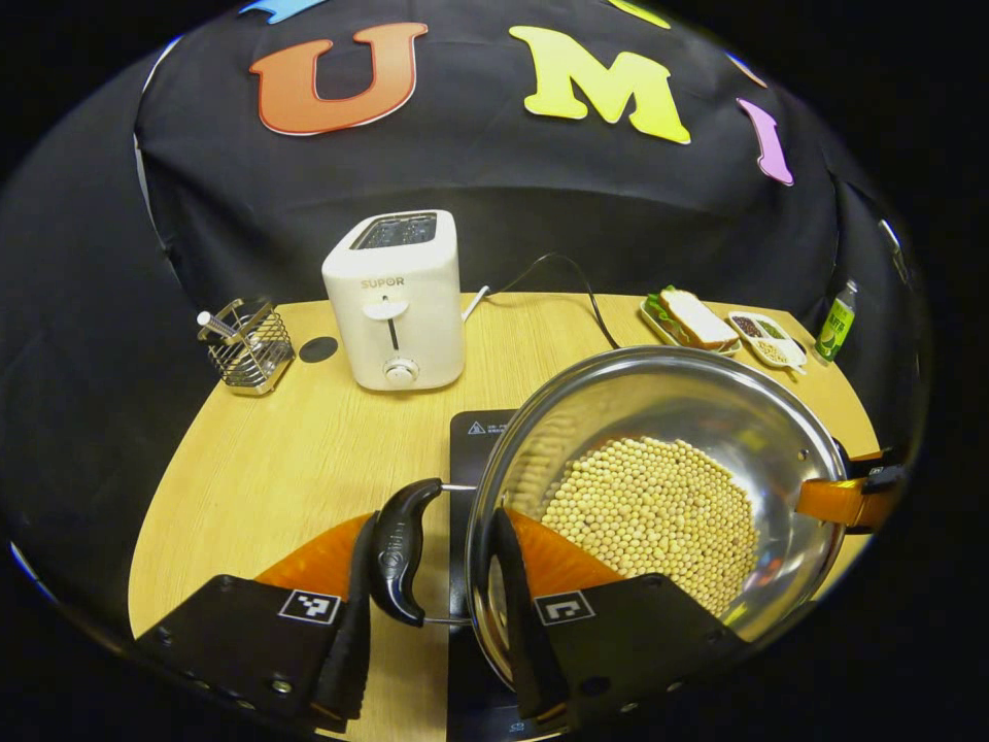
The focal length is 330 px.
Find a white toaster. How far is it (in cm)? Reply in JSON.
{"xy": [389, 266], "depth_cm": 23.0}
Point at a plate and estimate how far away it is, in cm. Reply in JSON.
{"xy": [659, 331], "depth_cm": 39.2}
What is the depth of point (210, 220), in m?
0.400
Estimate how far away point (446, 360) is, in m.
0.306
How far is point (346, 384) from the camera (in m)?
0.342
